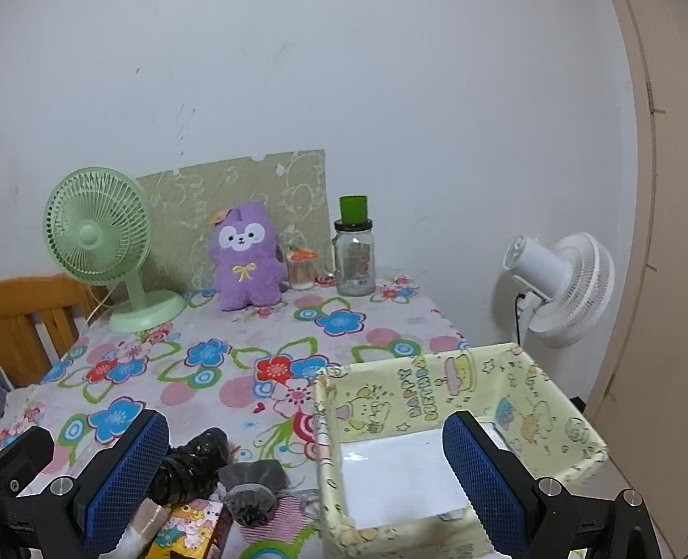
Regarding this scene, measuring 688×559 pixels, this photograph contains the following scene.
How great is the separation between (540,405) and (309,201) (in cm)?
61.0

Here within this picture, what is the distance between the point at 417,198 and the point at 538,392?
590mm

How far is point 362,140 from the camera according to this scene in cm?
70.4

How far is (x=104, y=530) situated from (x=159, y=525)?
8.10 inches

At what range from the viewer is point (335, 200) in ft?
2.424

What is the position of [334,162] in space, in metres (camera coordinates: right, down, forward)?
(-0.015, -0.253, 0.712)

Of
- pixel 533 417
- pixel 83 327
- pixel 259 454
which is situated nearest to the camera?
pixel 533 417

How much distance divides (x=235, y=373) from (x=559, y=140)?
0.985 meters

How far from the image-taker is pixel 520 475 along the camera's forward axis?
7.1cm

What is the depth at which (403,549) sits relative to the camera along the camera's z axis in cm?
13.8

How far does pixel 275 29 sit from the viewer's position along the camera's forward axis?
58.4 centimetres

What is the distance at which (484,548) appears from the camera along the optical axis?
16.7 centimetres

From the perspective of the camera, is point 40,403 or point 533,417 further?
point 40,403

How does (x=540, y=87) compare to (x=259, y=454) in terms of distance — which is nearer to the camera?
(x=259, y=454)

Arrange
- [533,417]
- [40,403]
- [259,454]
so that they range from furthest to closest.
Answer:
[40,403], [259,454], [533,417]

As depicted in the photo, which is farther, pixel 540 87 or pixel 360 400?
pixel 540 87

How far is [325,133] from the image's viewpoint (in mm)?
686

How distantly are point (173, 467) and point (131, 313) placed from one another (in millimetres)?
491

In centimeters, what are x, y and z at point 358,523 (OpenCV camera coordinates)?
(1.7, 19.1, 22.1)

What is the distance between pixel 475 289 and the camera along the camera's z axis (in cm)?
87.0

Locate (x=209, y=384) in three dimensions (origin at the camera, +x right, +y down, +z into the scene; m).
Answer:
(-0.177, 0.138, 0.409)

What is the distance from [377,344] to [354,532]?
0.362 meters

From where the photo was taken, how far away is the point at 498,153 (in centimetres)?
75.7
